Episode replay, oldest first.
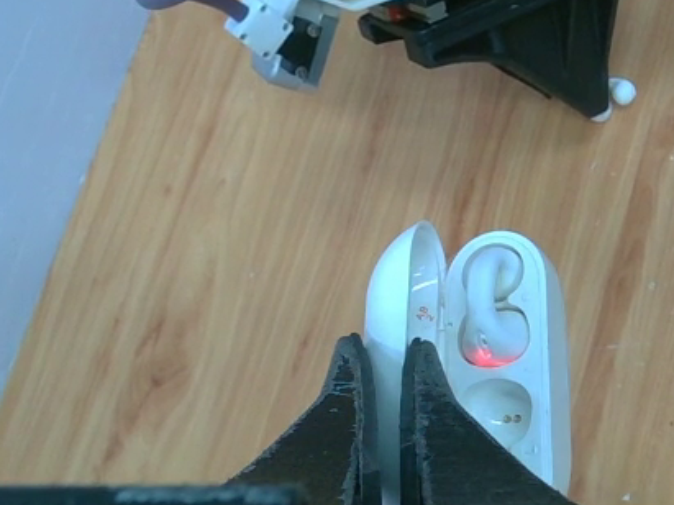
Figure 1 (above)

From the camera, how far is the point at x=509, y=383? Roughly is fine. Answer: ~15 cm.
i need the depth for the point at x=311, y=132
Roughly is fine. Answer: ~49 cm.
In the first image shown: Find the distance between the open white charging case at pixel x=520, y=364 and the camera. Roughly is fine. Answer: ~15 cm.
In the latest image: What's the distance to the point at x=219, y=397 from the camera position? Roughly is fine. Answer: ~46 cm.
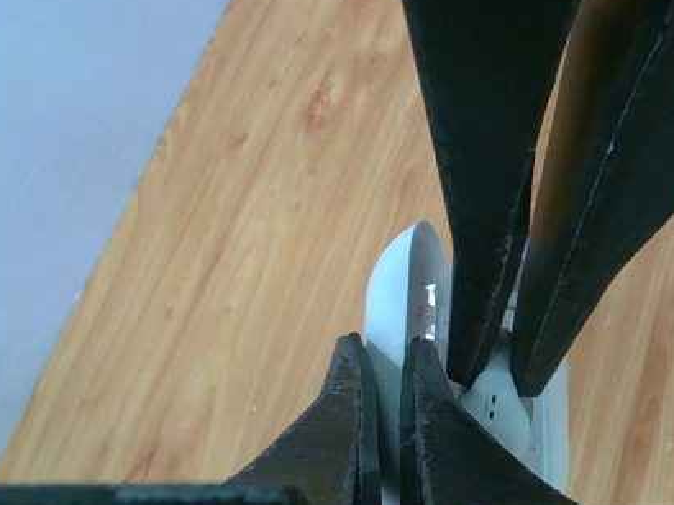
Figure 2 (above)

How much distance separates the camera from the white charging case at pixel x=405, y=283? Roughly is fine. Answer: ~15 cm.
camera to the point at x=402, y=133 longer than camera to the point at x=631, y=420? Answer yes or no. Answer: Yes.
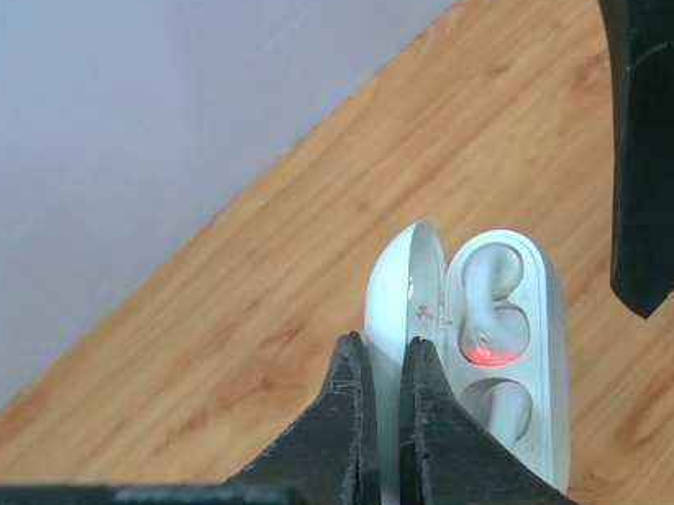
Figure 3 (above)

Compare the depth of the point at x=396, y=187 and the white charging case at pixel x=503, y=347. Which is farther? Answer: The point at x=396, y=187.
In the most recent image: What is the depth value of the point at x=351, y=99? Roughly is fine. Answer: ~58 cm.
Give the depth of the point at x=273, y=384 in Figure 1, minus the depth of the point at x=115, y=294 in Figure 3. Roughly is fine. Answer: -12 cm.
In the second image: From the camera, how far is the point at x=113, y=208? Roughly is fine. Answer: ~60 cm.
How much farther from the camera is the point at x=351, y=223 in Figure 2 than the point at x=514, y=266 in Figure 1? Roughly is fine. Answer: 34 cm.
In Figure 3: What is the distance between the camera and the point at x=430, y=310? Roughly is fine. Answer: ~15 cm.
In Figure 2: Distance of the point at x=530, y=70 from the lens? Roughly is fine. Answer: ~7 cm.
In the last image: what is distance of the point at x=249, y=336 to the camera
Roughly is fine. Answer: ~50 cm.
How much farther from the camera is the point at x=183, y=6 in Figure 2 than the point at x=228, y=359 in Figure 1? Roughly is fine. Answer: 16 cm.
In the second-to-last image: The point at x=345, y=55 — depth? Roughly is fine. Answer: ~57 cm.
